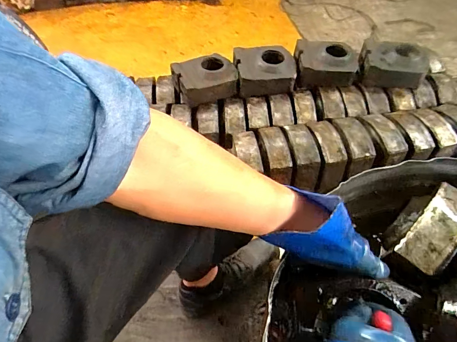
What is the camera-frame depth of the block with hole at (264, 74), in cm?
106.4
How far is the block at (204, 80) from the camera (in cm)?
104.9
